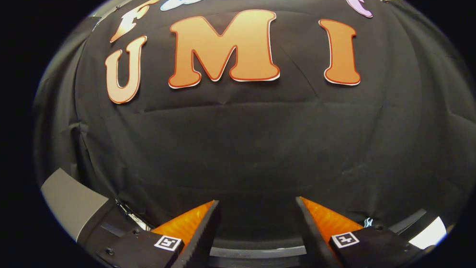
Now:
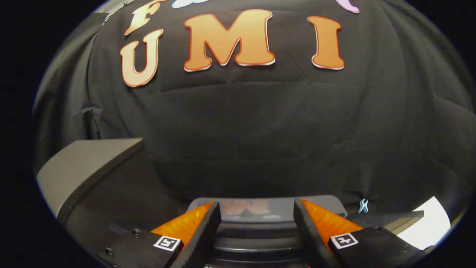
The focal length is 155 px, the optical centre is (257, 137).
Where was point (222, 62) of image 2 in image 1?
[214, 77]
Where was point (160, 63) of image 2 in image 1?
[142, 77]
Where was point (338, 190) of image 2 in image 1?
[343, 211]
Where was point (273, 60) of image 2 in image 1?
[278, 75]
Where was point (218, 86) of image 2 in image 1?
[209, 107]
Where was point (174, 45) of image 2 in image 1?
[158, 55]
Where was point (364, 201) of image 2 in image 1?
[369, 220]
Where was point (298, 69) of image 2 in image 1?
[308, 85]
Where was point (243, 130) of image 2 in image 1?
[241, 159]
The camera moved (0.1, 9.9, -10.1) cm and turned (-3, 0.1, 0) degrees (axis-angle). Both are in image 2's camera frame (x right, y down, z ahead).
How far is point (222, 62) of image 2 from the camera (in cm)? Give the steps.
Same point in image 1: (214, 77)
Lens distortion: too large to triangulate
Depth ≈ 53.6 cm
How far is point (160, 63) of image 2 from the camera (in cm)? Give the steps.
Same point in image 1: (142, 77)
Lens distortion: too large to triangulate
Depth ≈ 51.8 cm
